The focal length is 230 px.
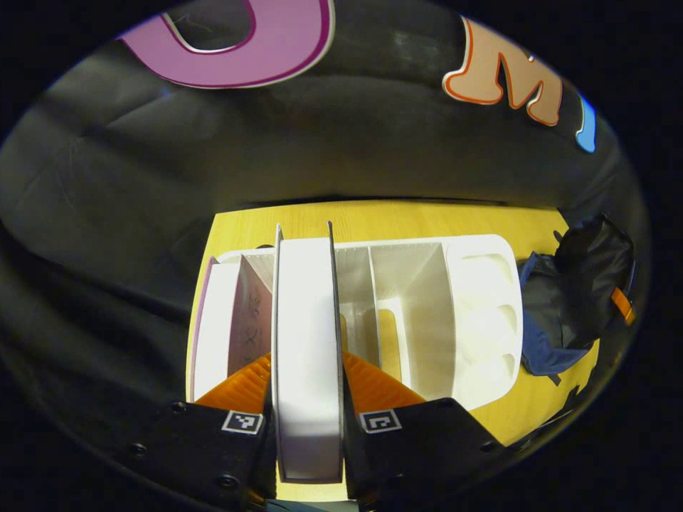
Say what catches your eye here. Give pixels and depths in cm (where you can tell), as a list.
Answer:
- thick white-paged book (307, 341): 11.0 cm
- yellow wooden worktop (394, 220): 51.1 cm
- dark blue fabric schoolbag (572, 299)
- pale patterned cover (252, 323): 17.2 cm
- white plastic bookshelf (479, 313): 21.7 cm

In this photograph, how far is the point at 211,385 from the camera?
111 millimetres

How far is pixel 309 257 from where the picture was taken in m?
0.13

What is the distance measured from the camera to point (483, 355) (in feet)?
0.65

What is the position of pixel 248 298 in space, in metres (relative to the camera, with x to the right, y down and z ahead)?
(-0.075, 0.039, 0.171)

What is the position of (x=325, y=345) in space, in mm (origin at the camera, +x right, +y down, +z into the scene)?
(-7, 53, 110)

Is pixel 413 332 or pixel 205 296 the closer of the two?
pixel 205 296

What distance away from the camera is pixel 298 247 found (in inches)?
5.38

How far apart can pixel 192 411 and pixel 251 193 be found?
468mm

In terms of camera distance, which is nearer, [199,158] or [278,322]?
[278,322]

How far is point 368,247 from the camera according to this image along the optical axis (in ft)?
0.78

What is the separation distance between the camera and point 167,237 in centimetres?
41.4

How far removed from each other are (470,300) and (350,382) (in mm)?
185

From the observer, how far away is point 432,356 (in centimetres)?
25.8

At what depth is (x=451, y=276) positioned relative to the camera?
8.99 inches

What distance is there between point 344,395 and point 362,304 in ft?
0.92

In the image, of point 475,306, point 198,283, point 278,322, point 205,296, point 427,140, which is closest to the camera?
point 278,322

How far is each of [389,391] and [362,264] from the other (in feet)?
0.61
